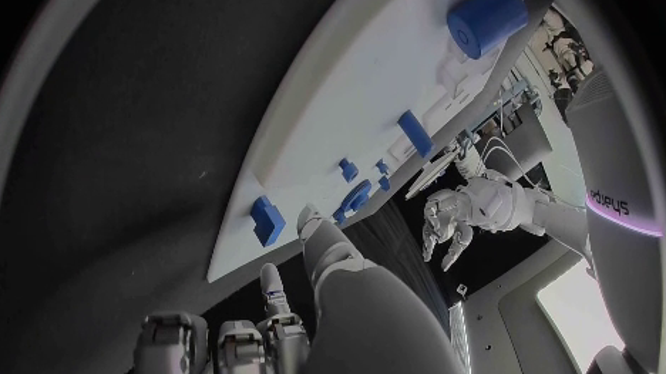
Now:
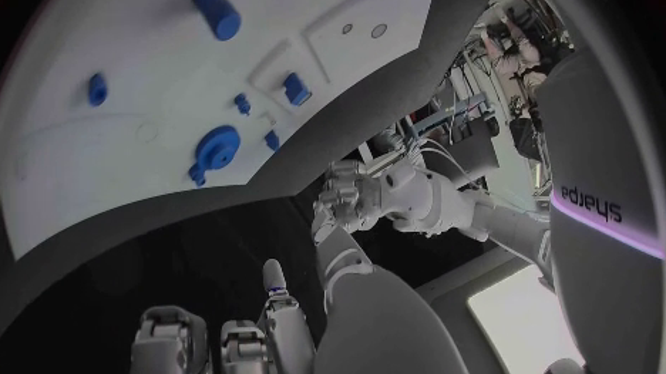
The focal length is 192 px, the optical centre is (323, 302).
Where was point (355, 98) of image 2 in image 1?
[434, 136]
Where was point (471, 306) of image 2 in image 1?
[540, 299]
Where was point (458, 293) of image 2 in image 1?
[527, 288]
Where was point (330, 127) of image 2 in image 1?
[414, 159]
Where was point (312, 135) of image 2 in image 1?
[401, 169]
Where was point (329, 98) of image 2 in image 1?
hidden
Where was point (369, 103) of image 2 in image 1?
[442, 134]
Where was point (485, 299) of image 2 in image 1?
[553, 291]
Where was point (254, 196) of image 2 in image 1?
[351, 222]
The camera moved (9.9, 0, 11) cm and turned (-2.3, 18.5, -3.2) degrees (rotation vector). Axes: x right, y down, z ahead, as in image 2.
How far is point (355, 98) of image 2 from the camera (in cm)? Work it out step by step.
In image 1: (434, 136)
Lens distortion: too large to triangulate
Depth: about 29.2 cm
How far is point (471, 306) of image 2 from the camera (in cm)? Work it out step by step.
In image 1: (540, 299)
Lens distortion: too large to triangulate
Depth: about 200.8 cm
